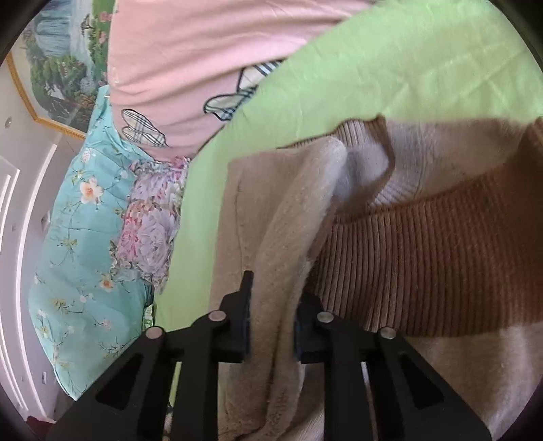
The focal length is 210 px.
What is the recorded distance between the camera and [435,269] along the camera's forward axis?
87 mm

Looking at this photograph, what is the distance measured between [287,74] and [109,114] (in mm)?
685

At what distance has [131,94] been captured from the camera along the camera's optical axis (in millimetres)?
319

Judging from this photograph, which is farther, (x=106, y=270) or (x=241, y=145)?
(x=106, y=270)

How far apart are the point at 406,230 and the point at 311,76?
20.4cm

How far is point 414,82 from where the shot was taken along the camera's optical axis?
107 millimetres

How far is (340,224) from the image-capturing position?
0.15 meters

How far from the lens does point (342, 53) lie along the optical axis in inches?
6.31

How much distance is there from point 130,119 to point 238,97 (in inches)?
13.29

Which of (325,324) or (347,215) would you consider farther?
(347,215)

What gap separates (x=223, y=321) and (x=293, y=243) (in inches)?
1.80

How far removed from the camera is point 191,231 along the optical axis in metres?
0.45

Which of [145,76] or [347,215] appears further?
[145,76]

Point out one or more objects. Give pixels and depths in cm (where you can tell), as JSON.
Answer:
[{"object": "green sheet", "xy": [390, 68], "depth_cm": 12.3}, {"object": "turquoise floral pillow", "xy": [78, 237]}, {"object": "brown ribbed band", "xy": [424, 258]}, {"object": "flowered cloth", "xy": [149, 224], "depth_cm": 58.2}]

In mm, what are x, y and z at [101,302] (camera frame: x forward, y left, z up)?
(487, 550, -259)

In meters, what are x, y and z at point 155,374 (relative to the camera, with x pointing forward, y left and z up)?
(0.049, 0.038, -0.050)

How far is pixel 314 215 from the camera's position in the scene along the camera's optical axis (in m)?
0.10

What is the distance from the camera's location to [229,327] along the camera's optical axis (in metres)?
0.08
